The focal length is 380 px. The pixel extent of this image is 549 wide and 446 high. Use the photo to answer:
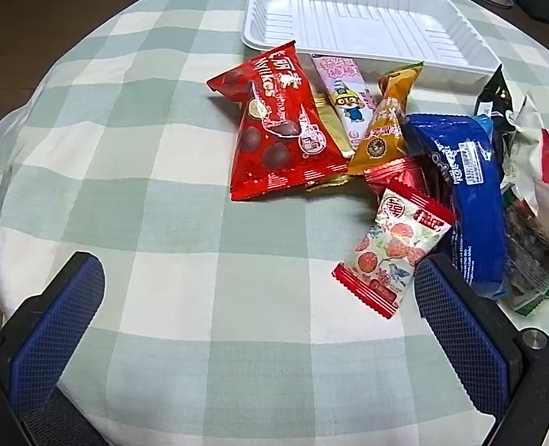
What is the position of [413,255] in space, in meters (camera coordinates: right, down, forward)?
(0.079, 0.021, 0.205)

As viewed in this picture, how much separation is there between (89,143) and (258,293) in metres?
0.181

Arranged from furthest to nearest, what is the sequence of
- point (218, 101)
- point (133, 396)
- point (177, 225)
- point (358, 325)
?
point (218, 101) → point (177, 225) → point (358, 325) → point (133, 396)

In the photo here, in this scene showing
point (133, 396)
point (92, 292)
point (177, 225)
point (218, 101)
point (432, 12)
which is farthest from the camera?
point (432, 12)

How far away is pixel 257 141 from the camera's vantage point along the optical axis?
0.833 feet

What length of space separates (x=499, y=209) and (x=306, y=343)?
0.137 m

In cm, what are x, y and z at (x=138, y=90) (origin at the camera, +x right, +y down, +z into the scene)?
(-12.4, -11.6, 31.0)

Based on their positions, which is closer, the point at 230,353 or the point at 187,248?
the point at 230,353

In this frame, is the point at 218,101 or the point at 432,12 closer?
the point at 218,101

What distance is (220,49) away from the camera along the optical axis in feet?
1.168

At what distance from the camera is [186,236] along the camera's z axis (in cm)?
23.8

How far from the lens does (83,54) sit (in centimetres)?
34.8

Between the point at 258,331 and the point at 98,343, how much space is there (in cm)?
9.2

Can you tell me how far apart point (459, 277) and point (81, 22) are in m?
1.687

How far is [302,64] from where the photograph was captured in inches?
12.65

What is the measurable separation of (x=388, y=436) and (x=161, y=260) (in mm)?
170

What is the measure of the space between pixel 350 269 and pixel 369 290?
1.8cm

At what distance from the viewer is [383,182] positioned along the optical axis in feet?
0.744

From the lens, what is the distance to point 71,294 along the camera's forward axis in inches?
3.43

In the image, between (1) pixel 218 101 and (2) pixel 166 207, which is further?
(1) pixel 218 101

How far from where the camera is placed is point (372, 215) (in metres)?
0.256

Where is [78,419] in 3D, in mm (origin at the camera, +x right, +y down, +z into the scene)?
(-106, 117, 171)

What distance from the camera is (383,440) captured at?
6.84 inches
